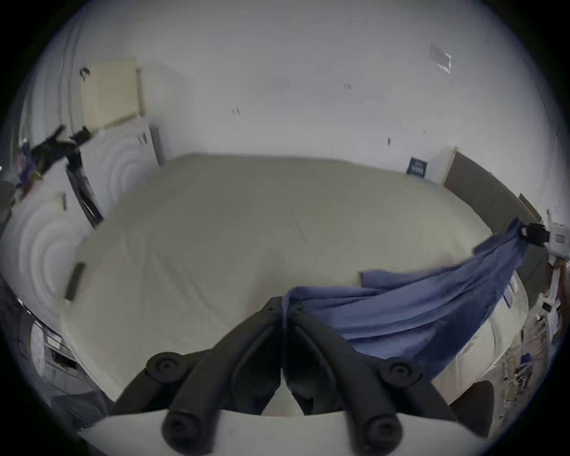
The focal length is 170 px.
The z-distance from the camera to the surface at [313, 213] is 51.7 centimetres.
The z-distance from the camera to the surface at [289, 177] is 70.7 centimetres.
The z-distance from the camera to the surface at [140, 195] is 56.9 centimetres.
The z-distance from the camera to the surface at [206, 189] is 59.9 centimetres.
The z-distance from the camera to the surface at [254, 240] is 41.8 centimetres.
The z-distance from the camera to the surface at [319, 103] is 77.8 centimetres.
